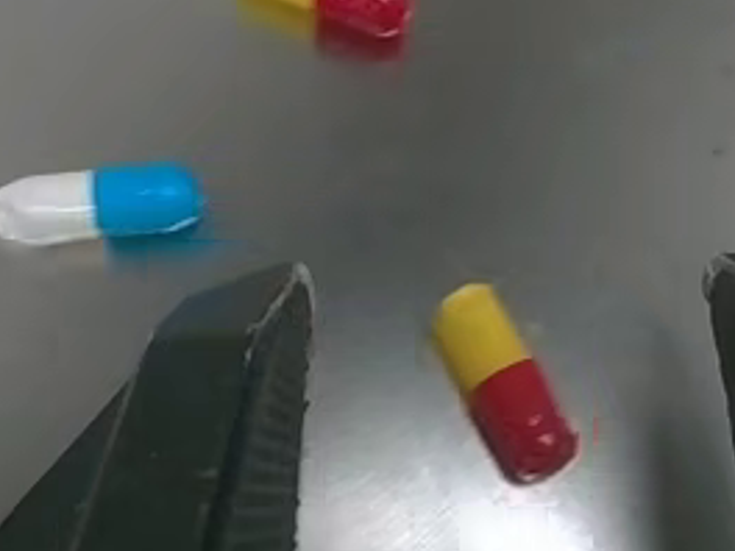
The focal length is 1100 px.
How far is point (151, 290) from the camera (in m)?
0.112
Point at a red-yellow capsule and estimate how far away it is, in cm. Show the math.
Position in the image: (510, 402)
Edge pixels: (451, 293), (549, 473)
Size in pixels = √((549 − 451)² + (473 − 293)²) = 205 px
Physical size ≈ 2.0 cm
Distance = focal length × physical size / size in pixels = 1100 × 2.0 / 205 = 10.7 cm
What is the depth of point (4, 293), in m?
0.112
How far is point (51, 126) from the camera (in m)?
0.121
